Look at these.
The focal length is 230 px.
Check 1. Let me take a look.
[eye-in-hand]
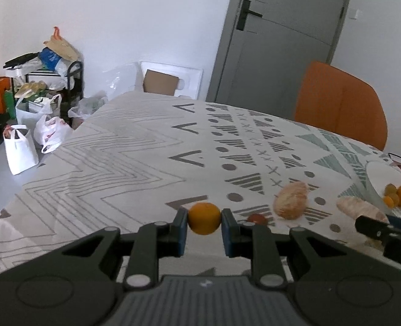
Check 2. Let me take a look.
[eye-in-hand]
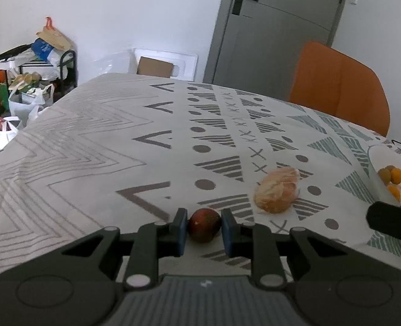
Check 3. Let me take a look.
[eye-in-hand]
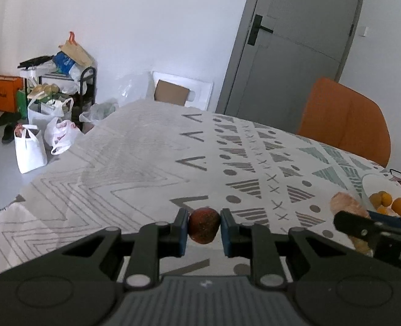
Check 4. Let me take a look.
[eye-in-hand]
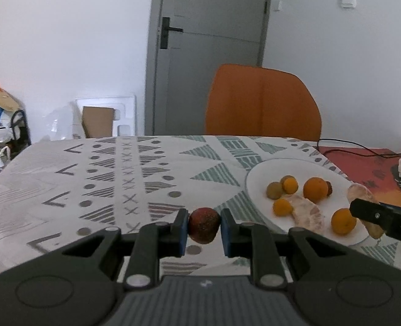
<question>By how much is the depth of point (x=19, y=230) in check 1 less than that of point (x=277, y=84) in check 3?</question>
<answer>144.6 cm</answer>
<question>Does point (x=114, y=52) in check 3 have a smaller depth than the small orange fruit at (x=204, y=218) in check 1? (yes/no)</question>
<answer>no</answer>
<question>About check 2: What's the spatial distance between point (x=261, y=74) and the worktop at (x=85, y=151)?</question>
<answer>roughly 160.5 cm</answer>
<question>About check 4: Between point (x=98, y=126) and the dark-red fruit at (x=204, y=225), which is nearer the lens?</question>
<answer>the dark-red fruit at (x=204, y=225)</answer>
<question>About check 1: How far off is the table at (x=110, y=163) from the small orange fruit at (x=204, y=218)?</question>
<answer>roughly 16.7 cm</answer>
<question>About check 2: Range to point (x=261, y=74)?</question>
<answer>roughly 156.4 cm</answer>
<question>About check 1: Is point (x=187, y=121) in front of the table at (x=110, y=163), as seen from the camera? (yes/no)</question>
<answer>no</answer>
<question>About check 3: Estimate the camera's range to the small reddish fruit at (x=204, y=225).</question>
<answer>roughly 13.1 cm</answer>
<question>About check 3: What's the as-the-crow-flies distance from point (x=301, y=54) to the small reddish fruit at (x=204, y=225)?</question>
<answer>roughly 174.9 cm</answer>
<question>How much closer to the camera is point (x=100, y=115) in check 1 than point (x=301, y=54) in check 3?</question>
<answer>110.3 cm</answer>
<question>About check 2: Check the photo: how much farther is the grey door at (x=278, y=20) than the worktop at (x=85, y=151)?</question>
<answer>roughly 109.8 cm</answer>
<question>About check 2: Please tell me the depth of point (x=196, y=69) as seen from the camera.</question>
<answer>roughly 156.0 cm</answer>
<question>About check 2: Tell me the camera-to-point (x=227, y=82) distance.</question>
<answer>roughly 161.1 cm</answer>
